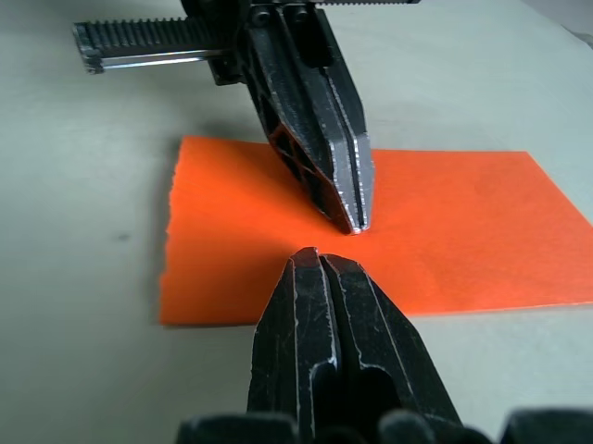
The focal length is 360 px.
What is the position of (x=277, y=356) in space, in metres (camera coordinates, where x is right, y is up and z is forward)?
(-0.003, -0.023, 0.061)

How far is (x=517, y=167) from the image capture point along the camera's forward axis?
0.149 meters

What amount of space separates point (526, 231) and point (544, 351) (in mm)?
42

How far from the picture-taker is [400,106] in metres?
0.171

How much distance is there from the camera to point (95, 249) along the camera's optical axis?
0.102m

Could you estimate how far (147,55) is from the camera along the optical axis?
11.2cm

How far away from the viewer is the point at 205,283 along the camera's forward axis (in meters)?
0.097

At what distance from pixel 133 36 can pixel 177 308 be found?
8.4cm

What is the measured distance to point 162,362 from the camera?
8.5 cm

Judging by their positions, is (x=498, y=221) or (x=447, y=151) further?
(x=447, y=151)

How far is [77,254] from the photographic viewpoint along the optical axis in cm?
10.1

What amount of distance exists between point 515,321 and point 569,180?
0.261 feet

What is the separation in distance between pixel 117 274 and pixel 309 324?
6.2 cm

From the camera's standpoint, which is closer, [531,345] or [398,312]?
[398,312]

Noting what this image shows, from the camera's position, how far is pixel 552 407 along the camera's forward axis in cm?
9.4

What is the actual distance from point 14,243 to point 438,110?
0.176 m

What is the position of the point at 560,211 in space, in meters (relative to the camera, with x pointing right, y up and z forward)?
(0.099, 0.003, 0.135)

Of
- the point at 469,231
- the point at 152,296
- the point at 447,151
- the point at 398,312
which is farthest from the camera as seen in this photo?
the point at 447,151

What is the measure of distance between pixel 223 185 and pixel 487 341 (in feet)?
0.305

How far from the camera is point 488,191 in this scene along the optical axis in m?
0.136

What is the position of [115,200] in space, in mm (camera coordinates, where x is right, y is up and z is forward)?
(-57, 6, 114)

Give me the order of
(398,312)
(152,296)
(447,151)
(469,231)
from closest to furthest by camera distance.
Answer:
(398,312)
(152,296)
(469,231)
(447,151)
